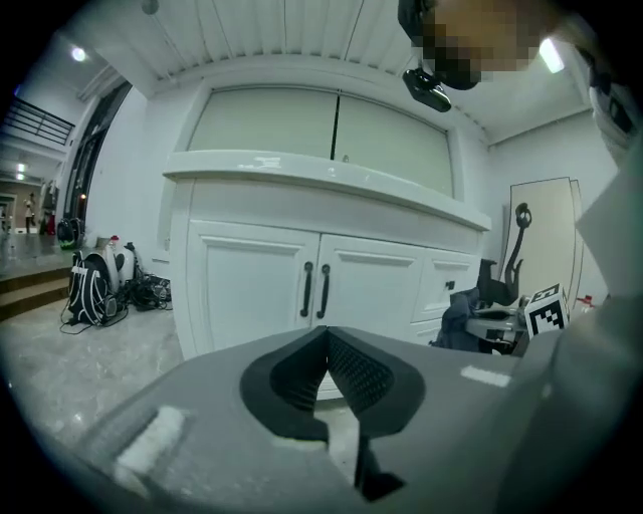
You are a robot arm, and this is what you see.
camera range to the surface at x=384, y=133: 1433 millimetres.
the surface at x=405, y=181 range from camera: 298 millimetres.
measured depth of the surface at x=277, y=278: 303 millimetres.
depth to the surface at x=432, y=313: 399 millimetres.
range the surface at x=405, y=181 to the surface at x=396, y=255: 176 millimetres.
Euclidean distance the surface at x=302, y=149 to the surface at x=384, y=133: 998 millimetres.
